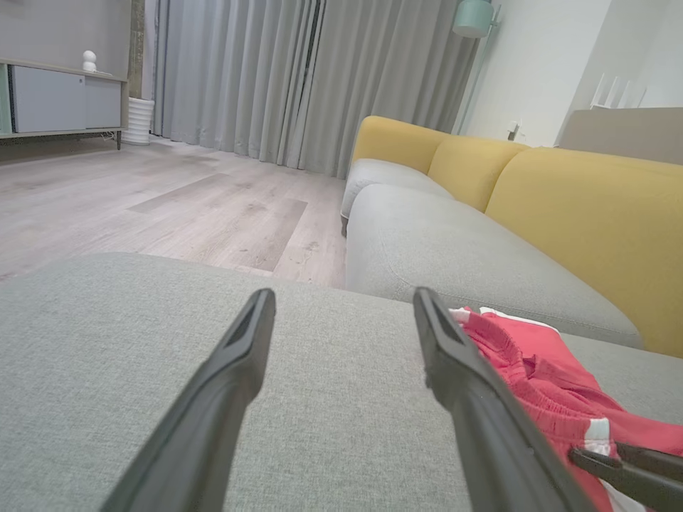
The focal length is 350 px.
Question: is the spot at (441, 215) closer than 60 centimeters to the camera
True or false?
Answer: false

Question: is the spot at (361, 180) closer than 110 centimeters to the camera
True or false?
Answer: false

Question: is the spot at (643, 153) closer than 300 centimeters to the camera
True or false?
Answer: true

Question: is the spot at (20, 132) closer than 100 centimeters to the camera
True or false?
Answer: false

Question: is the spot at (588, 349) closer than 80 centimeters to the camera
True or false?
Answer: true

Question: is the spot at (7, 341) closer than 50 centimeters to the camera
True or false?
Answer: true

